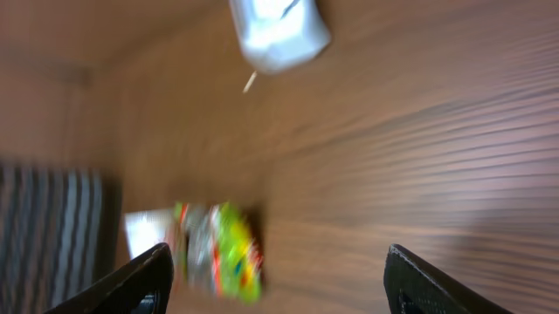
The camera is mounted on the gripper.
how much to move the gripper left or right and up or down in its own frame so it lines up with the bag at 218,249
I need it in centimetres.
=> left: 7.4 cm / down: 18.3 cm
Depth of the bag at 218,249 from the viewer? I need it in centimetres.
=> 35.5 cm
